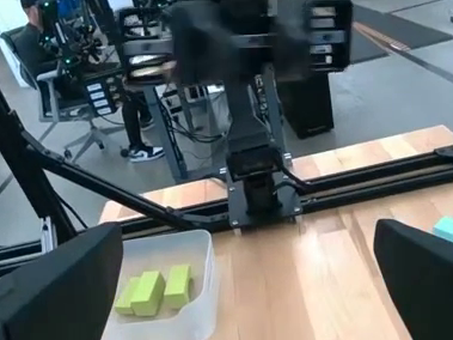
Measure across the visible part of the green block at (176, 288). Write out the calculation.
Physical size ≈ 6.2 cm
Opposite edges: (176, 308), (178, 265)
Apparent size = √((178 - 176)² + (308 - 265)²) = 43 px
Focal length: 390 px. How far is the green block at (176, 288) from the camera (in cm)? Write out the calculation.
Distance from the camera = focal length × physical size / apparent size = 390 × 6.2 / 43 = 56.2 cm
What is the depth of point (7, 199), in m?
2.850
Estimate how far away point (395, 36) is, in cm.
392.3
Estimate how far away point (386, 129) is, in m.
2.447
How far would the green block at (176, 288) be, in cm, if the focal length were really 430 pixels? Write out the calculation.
Distance from the camera = focal length × physical size / apparent size = 430 × 6.2 / 43 = 62.0 cm
